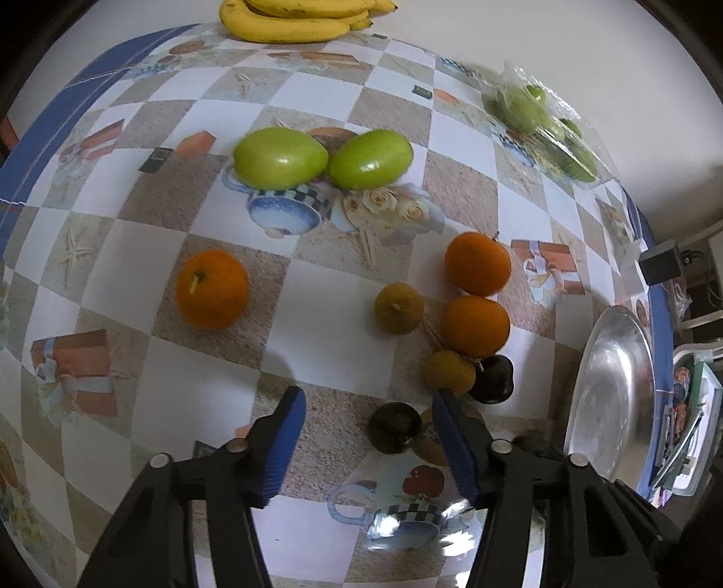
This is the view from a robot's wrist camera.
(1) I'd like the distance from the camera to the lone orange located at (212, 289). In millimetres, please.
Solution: 102 millimetres.
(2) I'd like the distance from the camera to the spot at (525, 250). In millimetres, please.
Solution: 187 millimetres.
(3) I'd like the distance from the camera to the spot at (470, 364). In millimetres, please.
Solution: 133 millimetres.
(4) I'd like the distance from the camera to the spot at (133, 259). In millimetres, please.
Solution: 117 millimetres.
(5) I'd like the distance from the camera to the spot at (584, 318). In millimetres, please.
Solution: 196 millimetres.
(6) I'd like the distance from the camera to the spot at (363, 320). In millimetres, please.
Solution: 145 millimetres.
